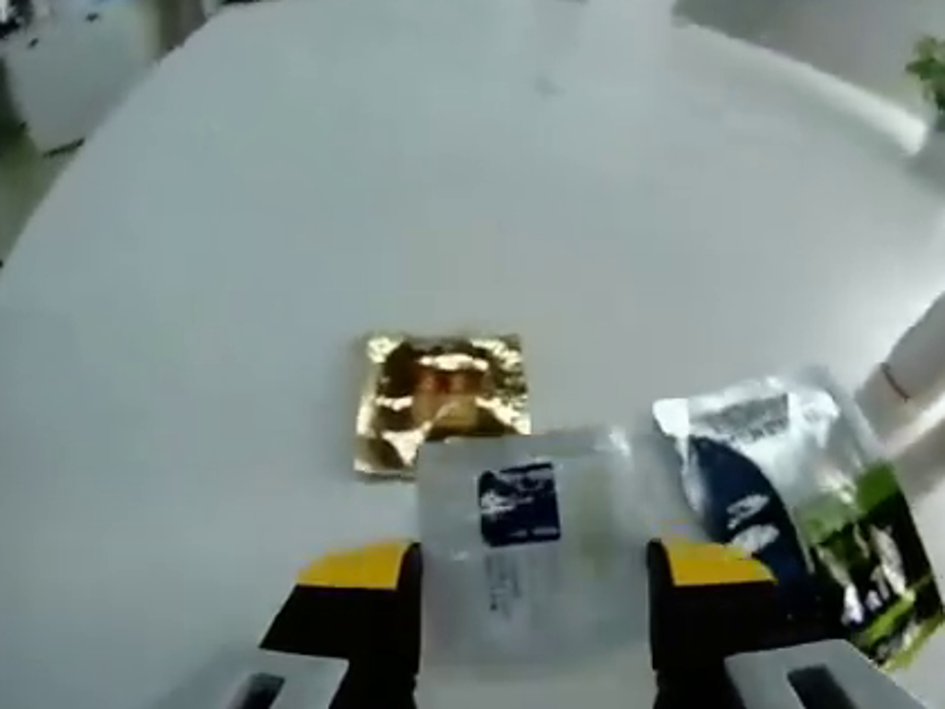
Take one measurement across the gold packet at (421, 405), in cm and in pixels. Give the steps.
Real size ~ 6.3 cm
Endpoints: (358, 405), (525, 405)
Apparent size = 525 - 358 = 167 px
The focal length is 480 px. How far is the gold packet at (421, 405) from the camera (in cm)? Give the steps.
Distance from the camera = focal length * real size / apparent size = 480 * 6.3 / 167 = 18.1 cm
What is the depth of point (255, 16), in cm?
53.2
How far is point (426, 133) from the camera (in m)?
0.306
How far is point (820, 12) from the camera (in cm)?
173.9
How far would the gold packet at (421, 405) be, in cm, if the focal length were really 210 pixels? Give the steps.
Distance from the camera = focal length * real size / apparent size = 210 * 6.3 / 167 = 7.9 cm
